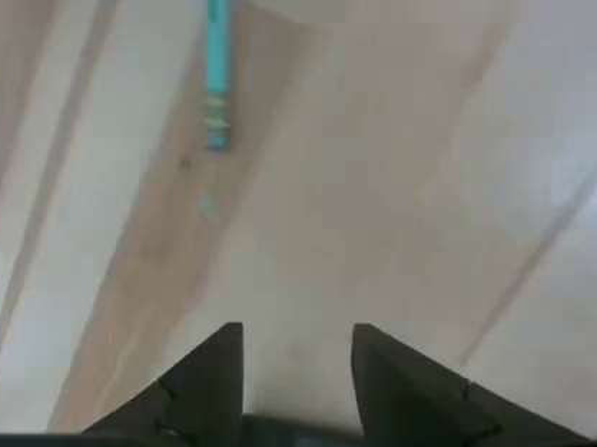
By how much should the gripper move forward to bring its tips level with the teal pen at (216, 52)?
Approx. 3.1 in.
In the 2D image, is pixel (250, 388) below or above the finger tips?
In the 2D image, pixel (250, 388) is below the finger tips.
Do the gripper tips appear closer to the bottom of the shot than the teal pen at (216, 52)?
Yes.
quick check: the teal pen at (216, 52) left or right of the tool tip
My answer: left.
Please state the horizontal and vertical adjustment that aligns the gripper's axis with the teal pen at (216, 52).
Shift 0.9 in left and 2.6 in up.
